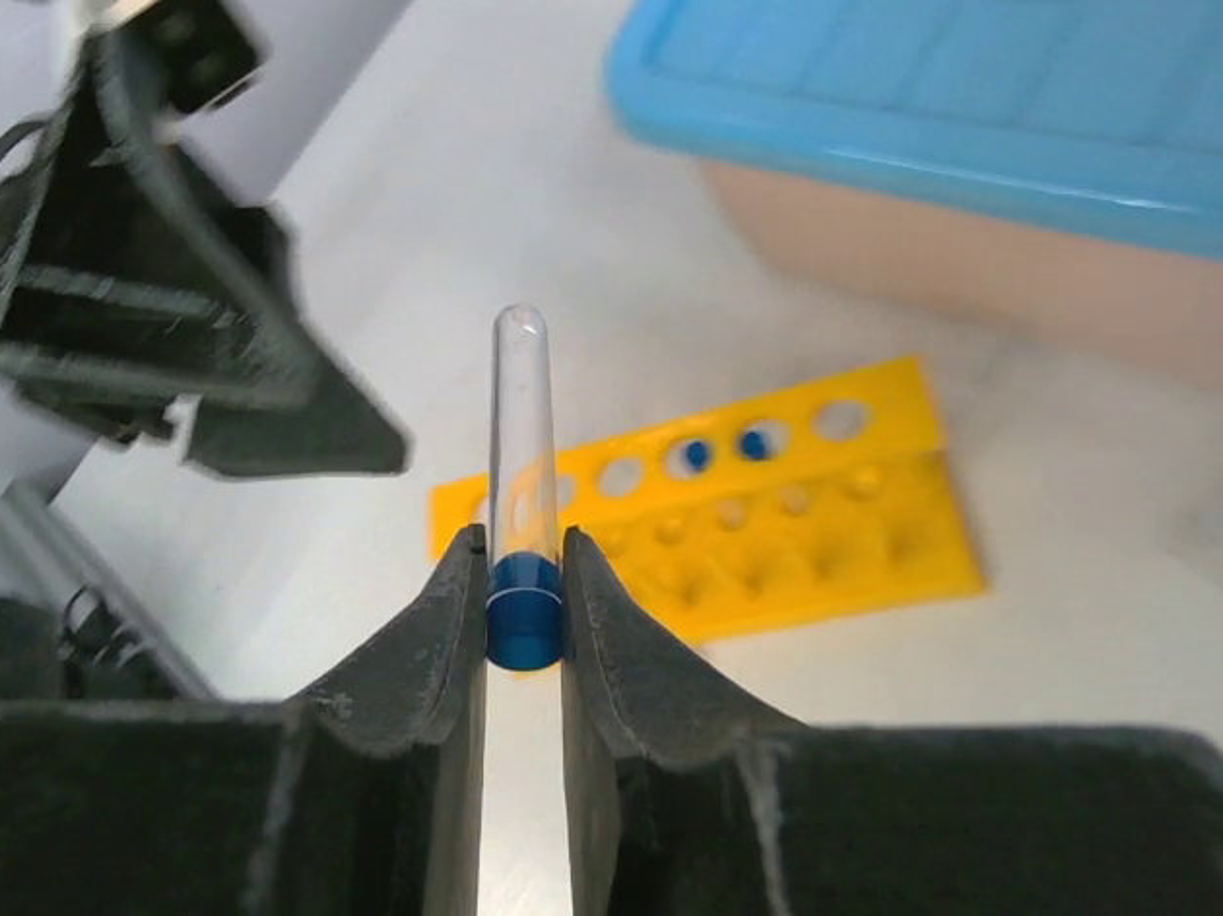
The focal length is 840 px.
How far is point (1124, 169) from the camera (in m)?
0.26
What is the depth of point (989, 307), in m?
0.39
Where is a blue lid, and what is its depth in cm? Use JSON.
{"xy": [1121, 111], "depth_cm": 26.9}
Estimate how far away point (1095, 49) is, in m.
0.28
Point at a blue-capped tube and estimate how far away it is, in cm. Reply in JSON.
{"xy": [527, 610], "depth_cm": 13.2}
